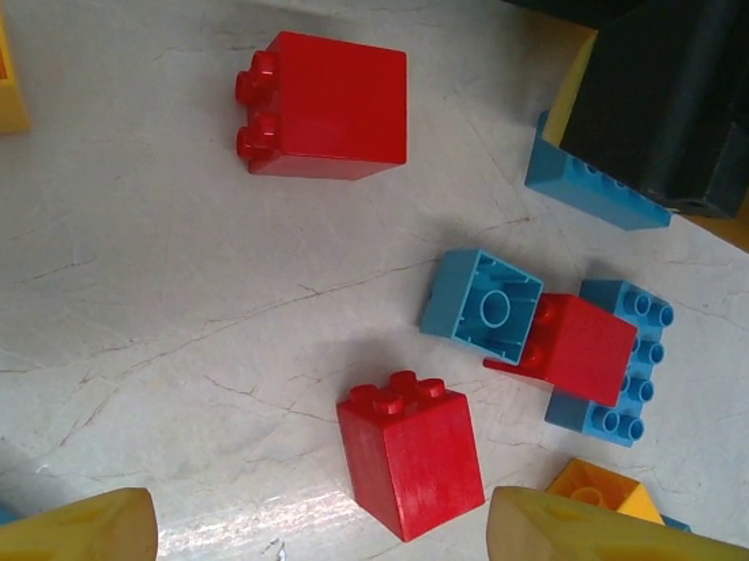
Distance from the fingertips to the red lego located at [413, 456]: 0.074 m.
